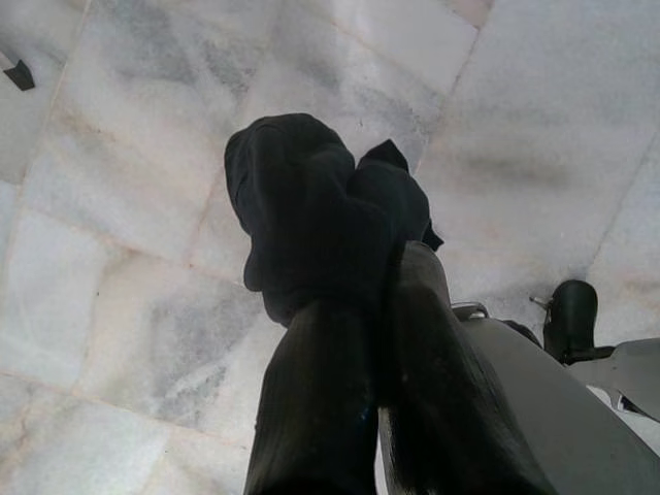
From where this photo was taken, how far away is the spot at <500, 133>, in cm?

61.8

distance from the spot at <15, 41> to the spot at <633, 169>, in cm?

95.2

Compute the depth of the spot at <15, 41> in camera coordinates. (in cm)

60.8

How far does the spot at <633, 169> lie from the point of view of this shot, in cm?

62.6

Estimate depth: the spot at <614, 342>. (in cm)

64.7

